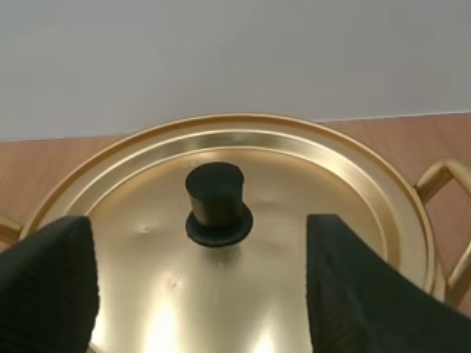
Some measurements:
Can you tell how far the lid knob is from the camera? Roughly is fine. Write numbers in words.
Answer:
two hundred fifteen millimetres
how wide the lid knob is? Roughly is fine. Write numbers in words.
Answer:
twenty millimetres
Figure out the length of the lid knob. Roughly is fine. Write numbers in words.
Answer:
thirty-two millimetres
